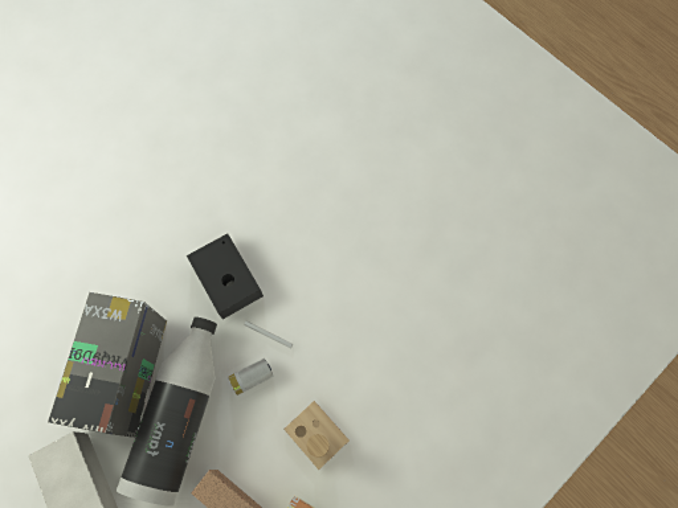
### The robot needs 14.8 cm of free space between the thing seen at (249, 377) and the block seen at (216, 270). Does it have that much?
no

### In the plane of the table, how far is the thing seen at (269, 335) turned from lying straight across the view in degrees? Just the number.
26

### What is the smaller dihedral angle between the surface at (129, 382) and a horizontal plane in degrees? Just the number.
90

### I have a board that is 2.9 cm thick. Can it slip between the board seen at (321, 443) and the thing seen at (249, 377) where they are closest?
yes

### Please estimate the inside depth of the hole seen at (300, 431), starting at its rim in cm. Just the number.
0.9

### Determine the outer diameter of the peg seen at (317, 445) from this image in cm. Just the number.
2.5

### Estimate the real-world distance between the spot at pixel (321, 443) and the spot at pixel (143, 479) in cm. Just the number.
19.8

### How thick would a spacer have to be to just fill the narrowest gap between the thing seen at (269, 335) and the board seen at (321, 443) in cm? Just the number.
7.3

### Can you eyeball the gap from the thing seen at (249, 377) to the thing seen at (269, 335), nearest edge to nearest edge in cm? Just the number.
2.7

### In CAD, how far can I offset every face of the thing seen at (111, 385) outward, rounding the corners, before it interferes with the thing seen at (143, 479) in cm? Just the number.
1.2

